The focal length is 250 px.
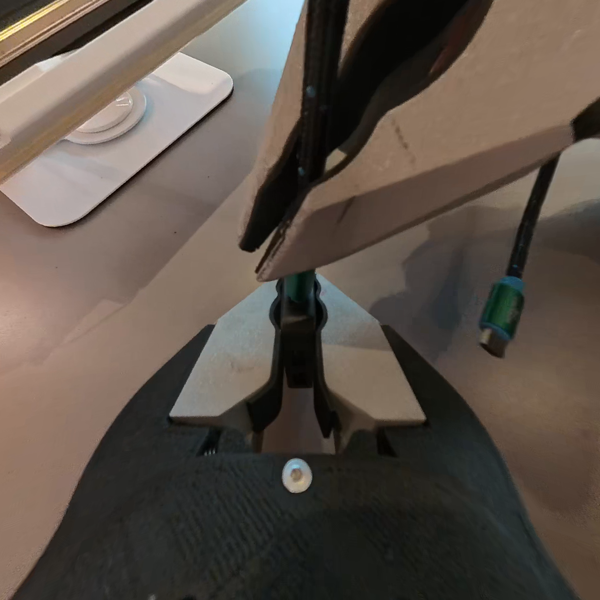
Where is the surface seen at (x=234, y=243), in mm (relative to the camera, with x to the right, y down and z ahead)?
(-49, -43, 191)

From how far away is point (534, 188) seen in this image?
18.5 centimetres

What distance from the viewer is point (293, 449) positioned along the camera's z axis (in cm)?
14.0

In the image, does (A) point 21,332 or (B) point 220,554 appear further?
(A) point 21,332

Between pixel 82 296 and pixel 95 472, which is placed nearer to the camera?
pixel 95 472

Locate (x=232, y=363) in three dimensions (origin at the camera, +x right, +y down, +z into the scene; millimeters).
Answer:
(-21, 20, 79)

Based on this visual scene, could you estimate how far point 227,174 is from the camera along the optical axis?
0.710 ft

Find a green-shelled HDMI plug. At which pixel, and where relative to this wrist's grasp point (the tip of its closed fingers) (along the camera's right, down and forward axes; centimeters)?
(300, 287), offset (0.1, 1.0, -5.8)

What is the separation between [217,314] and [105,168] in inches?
7.02

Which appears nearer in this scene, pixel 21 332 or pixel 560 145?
pixel 560 145

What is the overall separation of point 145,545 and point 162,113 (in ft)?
1.046

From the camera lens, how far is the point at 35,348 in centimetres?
17.1

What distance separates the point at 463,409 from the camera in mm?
67

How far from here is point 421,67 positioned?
6.1 cm

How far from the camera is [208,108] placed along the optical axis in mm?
242

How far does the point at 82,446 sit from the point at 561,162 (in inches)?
15.26

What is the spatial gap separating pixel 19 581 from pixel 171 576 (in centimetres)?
18.0

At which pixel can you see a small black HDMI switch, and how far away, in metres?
(297,350), 0.099 metres

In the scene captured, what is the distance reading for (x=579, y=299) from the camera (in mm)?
159
